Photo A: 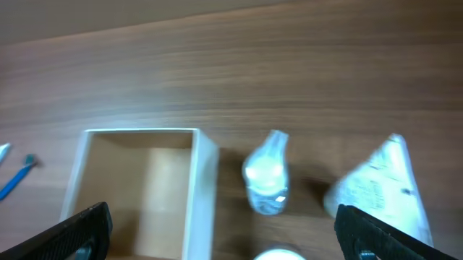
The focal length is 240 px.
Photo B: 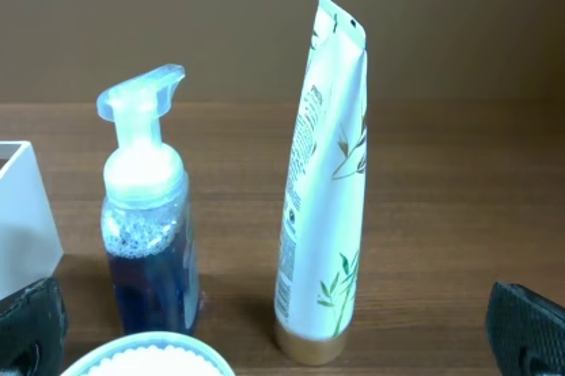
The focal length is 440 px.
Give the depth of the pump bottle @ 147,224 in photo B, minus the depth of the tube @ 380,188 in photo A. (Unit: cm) 4.1 cm
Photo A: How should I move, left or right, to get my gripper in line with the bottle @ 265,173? Right
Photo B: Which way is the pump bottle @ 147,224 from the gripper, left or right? Left
